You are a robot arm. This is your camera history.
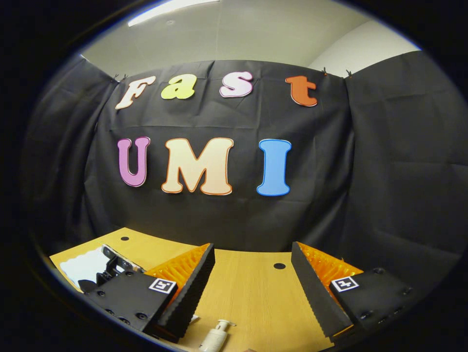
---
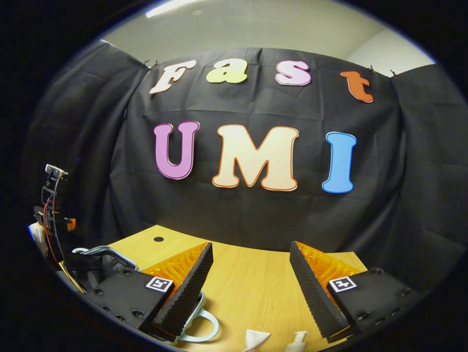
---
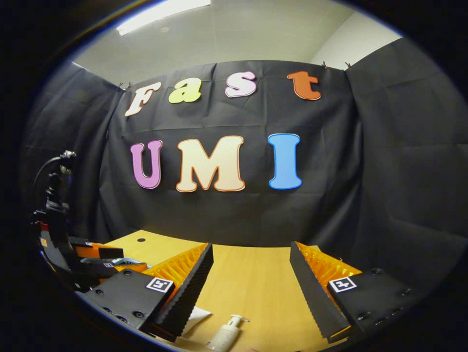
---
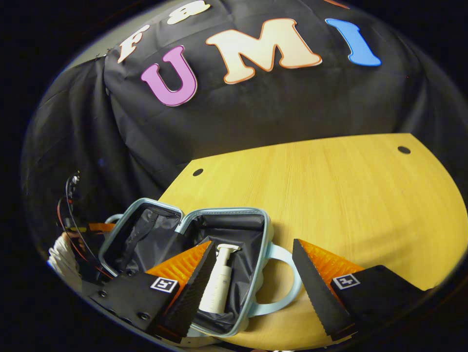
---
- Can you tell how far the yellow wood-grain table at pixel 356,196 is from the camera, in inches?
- I'd say 11.9 inches.
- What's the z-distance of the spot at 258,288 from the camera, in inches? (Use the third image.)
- Roughly 16.2 inches.
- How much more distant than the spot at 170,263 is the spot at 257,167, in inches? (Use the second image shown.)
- Looks like 23.9 inches.
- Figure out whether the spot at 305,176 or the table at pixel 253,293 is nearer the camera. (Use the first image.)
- It's the table at pixel 253,293.
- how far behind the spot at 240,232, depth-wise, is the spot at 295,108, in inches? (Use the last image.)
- That's about 7.8 inches.
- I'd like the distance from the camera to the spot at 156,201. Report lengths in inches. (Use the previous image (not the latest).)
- 35.5 inches from the camera.
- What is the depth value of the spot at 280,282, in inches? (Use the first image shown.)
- Somewhere near 18.7 inches.
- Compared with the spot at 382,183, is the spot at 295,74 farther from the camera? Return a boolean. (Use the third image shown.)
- true
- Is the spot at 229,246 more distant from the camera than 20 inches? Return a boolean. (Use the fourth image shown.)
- false
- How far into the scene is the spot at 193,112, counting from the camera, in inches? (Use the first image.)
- The depth is 33.5 inches.
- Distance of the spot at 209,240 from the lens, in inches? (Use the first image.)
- 31.9 inches from the camera.
